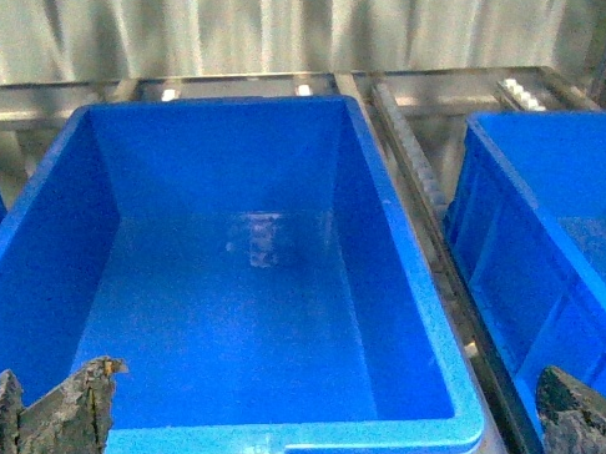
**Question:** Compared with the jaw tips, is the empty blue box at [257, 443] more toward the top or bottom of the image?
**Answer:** bottom

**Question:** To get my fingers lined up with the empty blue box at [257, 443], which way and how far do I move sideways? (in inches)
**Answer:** 0.9 inches to the left

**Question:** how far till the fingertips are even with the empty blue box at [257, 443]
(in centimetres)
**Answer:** 11.1 centimetres

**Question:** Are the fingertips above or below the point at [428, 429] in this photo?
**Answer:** above

